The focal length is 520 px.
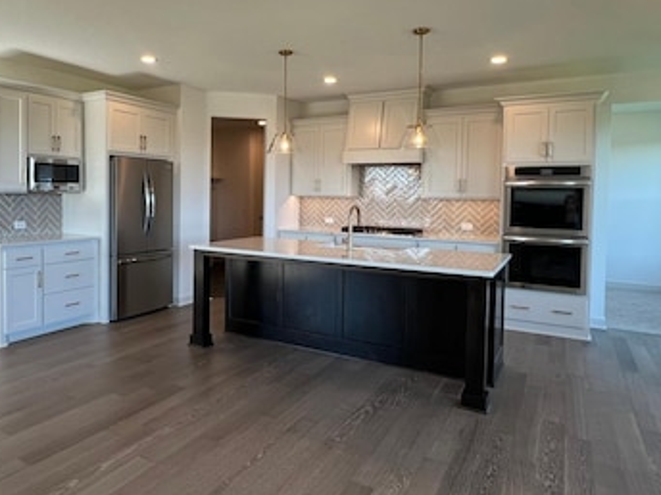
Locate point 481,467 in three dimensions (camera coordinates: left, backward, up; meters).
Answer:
(-0.72, -2.85, -1.09)

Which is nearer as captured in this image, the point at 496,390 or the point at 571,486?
the point at 571,486

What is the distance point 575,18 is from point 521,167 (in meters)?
1.86

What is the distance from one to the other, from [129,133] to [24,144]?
1063 millimetres

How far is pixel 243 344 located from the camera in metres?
4.56

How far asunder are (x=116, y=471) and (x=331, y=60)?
3850 mm

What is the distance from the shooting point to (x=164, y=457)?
8.59ft

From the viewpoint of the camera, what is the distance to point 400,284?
4129mm

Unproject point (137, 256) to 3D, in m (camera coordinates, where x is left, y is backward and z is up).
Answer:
(2.07, -5.23, -0.09)

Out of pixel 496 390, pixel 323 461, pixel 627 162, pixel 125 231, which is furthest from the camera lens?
pixel 627 162

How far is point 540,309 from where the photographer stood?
18.2 feet

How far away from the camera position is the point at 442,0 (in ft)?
11.1

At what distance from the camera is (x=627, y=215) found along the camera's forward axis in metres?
7.94

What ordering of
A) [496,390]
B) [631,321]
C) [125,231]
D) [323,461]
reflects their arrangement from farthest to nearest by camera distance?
[631,321] > [125,231] > [496,390] > [323,461]

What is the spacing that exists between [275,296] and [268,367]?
2.53 ft

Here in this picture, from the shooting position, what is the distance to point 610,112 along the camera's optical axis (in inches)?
221

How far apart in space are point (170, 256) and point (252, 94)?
226 cm

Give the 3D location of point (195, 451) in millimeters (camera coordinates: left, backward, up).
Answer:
(730, -2708, -1062)

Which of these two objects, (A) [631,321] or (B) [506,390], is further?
(A) [631,321]

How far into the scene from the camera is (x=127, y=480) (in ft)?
7.85

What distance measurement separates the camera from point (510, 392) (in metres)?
3.93

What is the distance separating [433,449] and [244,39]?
3.23 m

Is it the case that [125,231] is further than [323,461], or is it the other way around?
[125,231]
